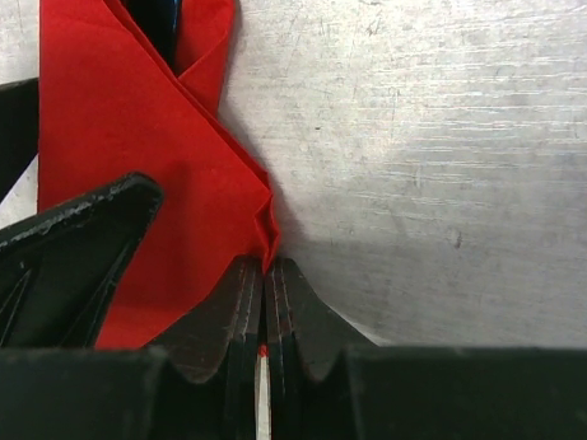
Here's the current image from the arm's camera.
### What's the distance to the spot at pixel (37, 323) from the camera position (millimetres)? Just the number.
124

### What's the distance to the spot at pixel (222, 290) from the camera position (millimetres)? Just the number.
110

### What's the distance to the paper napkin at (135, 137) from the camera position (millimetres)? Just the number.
149

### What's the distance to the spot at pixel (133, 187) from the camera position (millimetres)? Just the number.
127

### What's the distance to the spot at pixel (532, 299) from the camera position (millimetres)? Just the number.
115

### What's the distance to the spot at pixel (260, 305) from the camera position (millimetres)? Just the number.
113

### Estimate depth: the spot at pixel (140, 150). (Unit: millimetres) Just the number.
151

